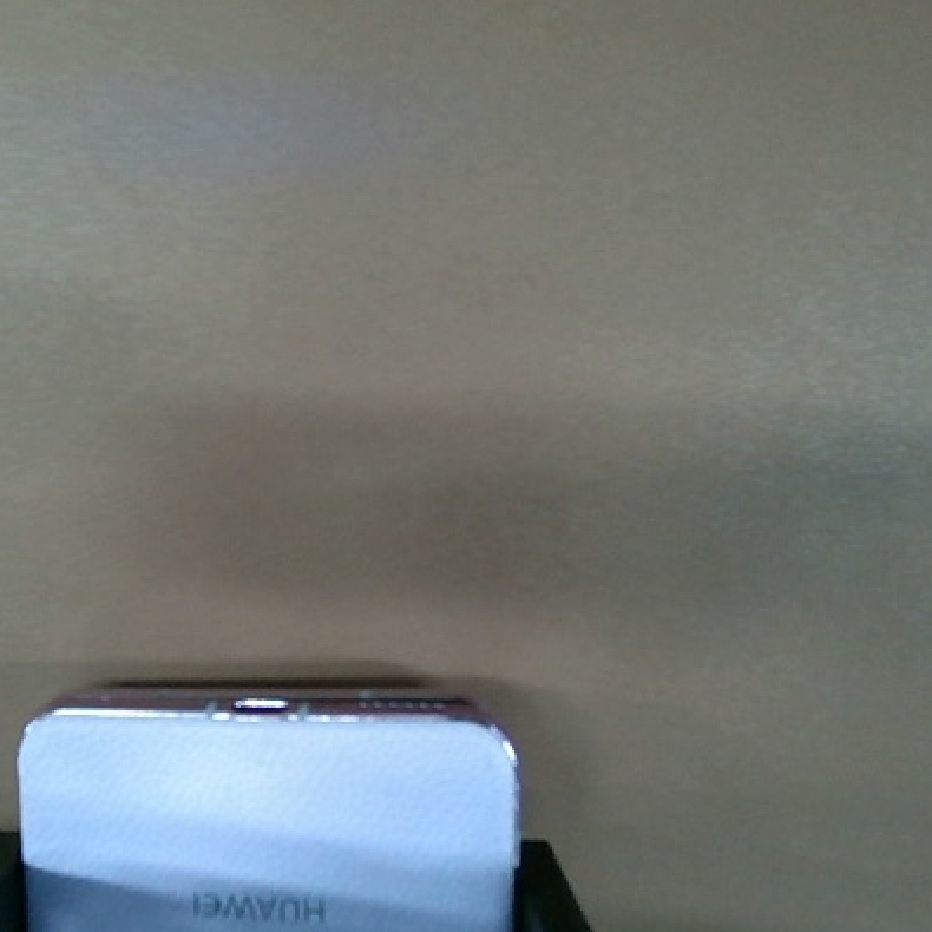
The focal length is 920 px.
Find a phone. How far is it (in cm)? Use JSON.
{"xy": [270, 871], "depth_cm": 13.6}
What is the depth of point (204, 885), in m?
0.137
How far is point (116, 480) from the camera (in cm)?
14.7
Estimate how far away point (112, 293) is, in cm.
14.2
